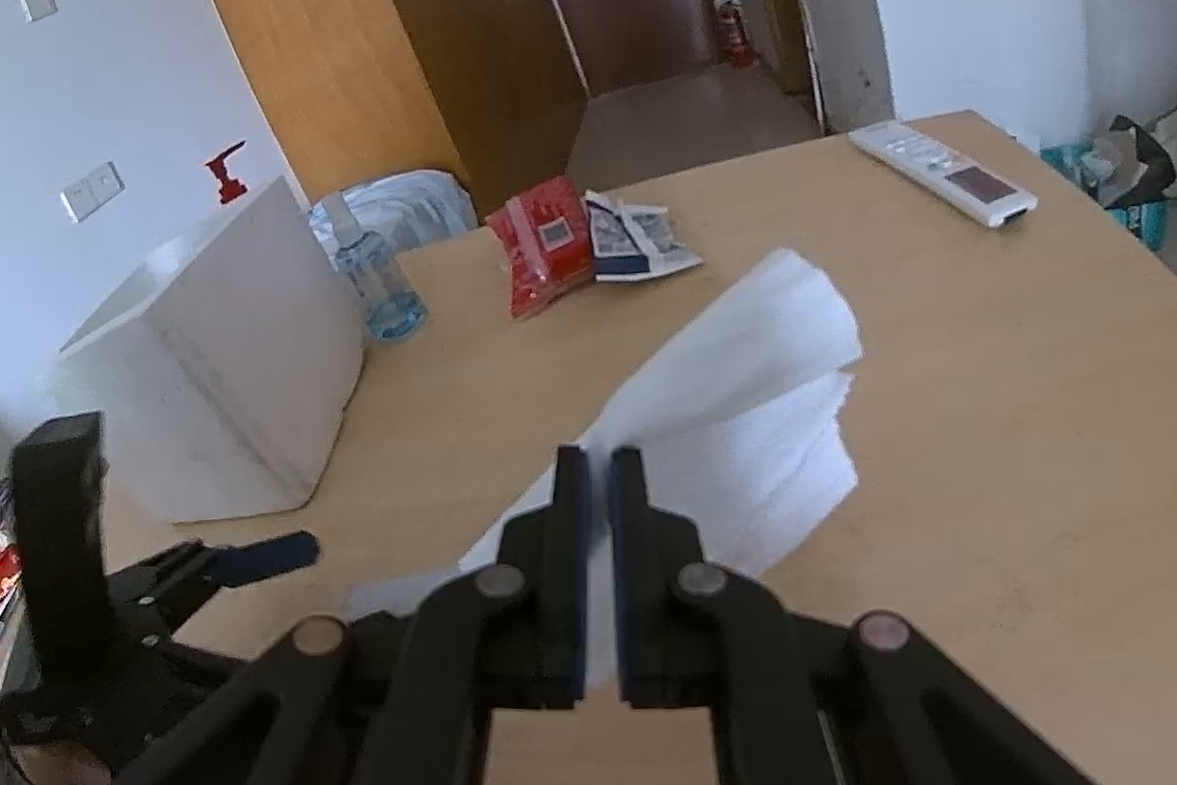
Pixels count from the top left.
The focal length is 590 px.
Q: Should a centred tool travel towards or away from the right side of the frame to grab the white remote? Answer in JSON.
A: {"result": "towards"}
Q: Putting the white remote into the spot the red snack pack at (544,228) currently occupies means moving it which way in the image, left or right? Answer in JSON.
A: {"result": "left"}
